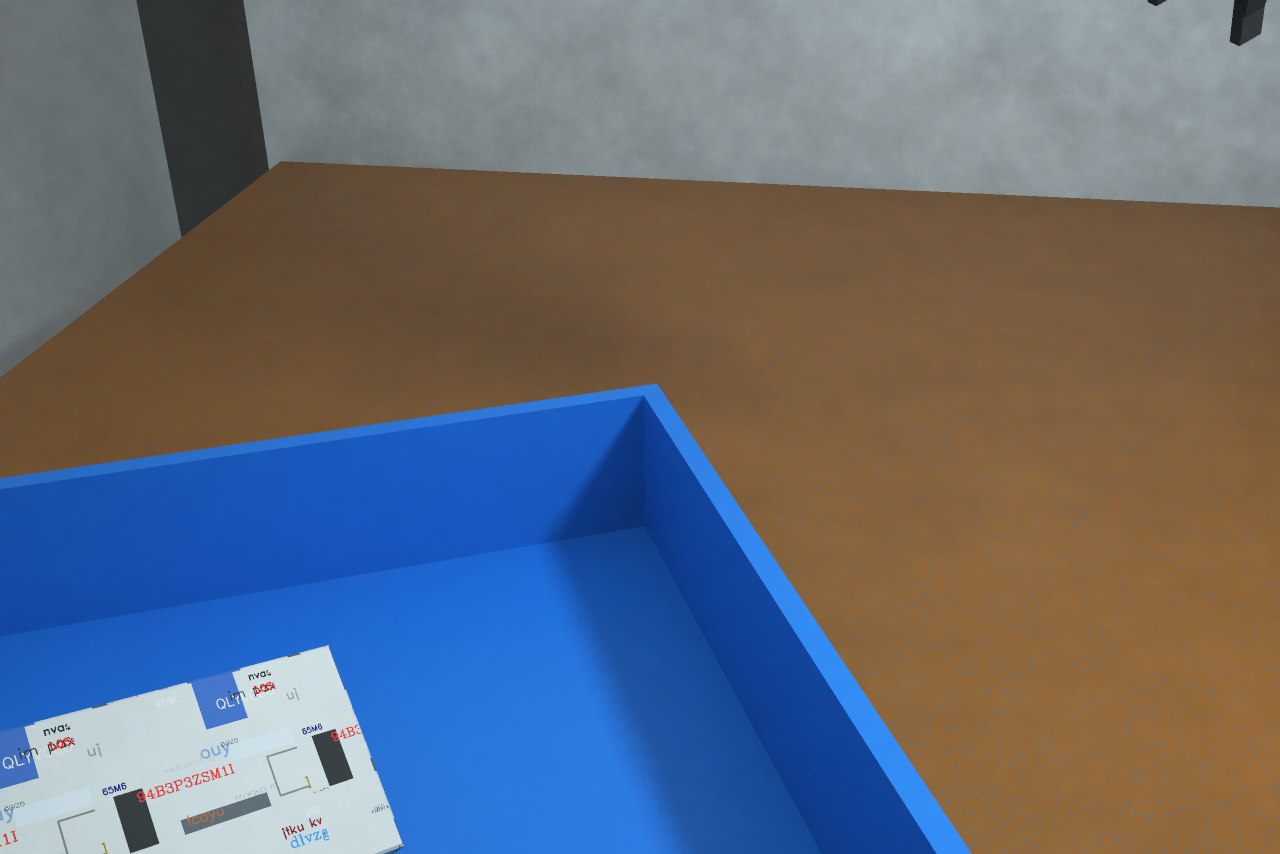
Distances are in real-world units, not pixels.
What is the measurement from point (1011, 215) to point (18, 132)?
75.6cm

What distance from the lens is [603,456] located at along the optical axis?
611mm

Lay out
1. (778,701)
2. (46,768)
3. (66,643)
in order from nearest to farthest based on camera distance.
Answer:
(46,768) < (778,701) < (66,643)

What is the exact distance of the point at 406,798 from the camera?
481 mm

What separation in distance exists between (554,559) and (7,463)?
1.029 feet

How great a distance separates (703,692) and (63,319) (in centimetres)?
74.0

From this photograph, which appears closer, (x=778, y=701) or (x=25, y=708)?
(x=778, y=701)

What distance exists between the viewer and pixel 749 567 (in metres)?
0.487

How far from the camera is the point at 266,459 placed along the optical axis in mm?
562

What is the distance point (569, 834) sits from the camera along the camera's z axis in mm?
465

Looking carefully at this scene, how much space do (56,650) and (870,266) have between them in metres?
0.593

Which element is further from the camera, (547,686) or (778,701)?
(547,686)

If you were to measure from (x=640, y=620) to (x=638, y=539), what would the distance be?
63 millimetres

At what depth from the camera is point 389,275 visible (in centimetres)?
92.2

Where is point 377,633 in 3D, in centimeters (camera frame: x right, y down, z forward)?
(-11.3, 8.9, 56.6)

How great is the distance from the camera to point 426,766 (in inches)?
19.49

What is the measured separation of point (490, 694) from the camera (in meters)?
0.530

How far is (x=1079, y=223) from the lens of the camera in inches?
39.37

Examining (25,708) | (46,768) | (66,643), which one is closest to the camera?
(46,768)

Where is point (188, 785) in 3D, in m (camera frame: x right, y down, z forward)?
(-0.123, 0.098, 0.356)

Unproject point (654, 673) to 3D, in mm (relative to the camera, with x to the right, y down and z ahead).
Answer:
(6, 102, 541)

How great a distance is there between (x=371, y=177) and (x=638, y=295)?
1.114 feet

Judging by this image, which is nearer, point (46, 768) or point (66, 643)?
point (46, 768)
